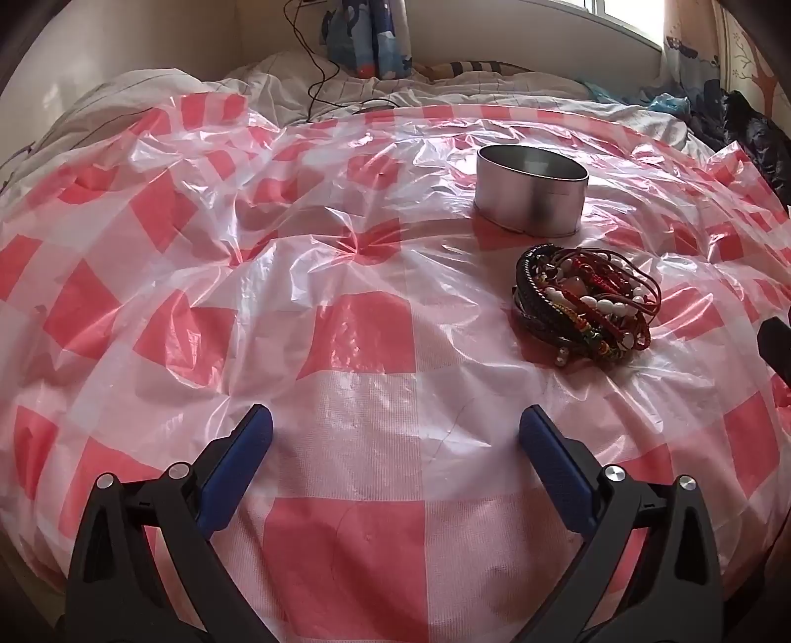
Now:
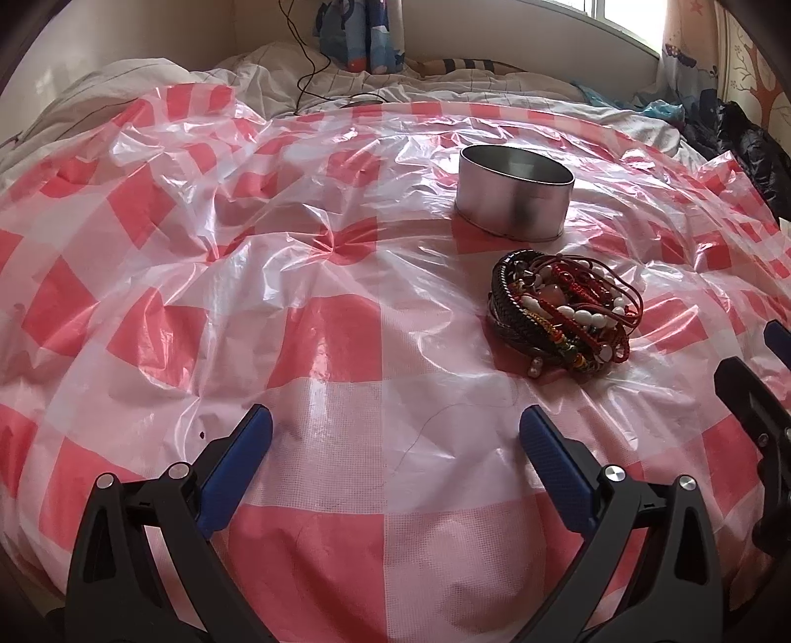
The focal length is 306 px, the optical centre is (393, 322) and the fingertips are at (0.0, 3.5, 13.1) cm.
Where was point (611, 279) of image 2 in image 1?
[629, 270]
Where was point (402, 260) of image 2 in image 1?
[427, 259]
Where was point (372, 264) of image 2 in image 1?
[397, 263]
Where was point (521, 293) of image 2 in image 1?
[545, 285]
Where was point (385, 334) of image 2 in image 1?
[416, 328]
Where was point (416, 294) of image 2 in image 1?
[443, 290]
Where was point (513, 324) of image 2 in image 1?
[540, 315]
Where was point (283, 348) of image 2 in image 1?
[313, 344]
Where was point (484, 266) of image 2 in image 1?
[506, 262]
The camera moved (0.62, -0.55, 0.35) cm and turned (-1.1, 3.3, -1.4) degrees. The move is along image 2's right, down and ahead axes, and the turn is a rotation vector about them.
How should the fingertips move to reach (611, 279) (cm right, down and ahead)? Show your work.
Match in image 1: (629, 270)
Lens distortion: too large to triangulate
Depth by eye ≈ 15.2 cm
Right of the camera ≈ 13.5 cm
Down from the camera ≈ -2.7 cm
Offset = (right, down, depth) - fingertips = (13.5, -2.7, 15.2) - (0.0, 3.5, 13.1) = (13.5, -6.2, 2.1) cm
Would the fingertips close on that exact spot? no
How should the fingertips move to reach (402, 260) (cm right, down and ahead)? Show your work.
Match in image 1: (427, 259)
Lens distortion: small
Without the rotation = (427, 259) rotated by (1.1, -3.3, 1.4) degrees = (411, 254)
Parallax in x = 411 - 402 = 9 px, too small to triangulate
Depth by eye ≈ 19.7 cm
Right of the camera = (x - centre x) · depth / focal length = (402 - 393) · 19.7 / 306 = 0.6 cm
Down from the camera = (y - centre y) · depth / focal length = (260 - 322) · 19.7 / 306 = -4.0 cm
Offset = (right, down, depth) - fingertips = (0.6, -4.0, 19.7) - (0.0, 3.5, 13.1) = (0.6, -7.5, 6.6) cm
Would the fingertips close on that exact spot? no
